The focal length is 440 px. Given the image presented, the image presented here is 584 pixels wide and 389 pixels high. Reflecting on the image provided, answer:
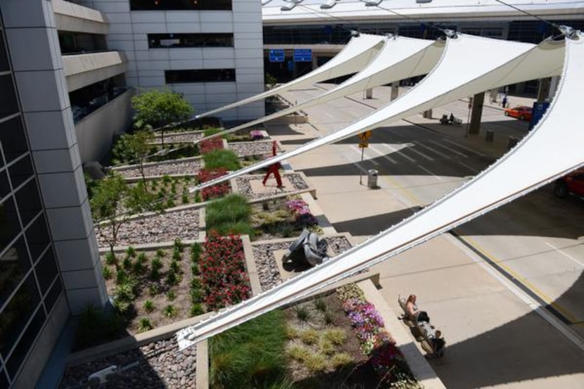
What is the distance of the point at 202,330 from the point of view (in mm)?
7367

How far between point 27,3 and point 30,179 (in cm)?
321

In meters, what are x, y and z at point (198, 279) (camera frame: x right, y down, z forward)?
(-2.35, 2.15, 11.10)

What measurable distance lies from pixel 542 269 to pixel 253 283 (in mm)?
8340

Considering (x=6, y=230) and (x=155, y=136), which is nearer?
(x=6, y=230)

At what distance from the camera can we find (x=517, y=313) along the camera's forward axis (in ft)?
34.9

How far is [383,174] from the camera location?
2152cm

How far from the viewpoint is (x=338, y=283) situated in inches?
425

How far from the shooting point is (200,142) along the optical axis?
952 inches

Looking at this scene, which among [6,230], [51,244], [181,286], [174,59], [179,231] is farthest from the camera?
[174,59]

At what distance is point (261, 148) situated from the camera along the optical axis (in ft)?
82.1

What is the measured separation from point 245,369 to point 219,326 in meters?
1.17

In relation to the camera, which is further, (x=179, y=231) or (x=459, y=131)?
(x=459, y=131)

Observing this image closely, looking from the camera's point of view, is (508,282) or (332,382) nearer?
(332,382)

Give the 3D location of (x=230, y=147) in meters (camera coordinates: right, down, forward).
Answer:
(-3.54, -2.71, 25.36)

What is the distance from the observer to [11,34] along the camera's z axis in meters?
7.90

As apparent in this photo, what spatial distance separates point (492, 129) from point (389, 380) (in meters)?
28.8

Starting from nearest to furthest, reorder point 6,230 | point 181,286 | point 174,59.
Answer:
point 6,230, point 181,286, point 174,59

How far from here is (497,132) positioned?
102ft

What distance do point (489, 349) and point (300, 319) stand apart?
412 cm

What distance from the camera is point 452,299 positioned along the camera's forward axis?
11219mm

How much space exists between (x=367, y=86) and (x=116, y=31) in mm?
19348

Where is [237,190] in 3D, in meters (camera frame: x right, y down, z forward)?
(-2.20, -0.17, 17.80)
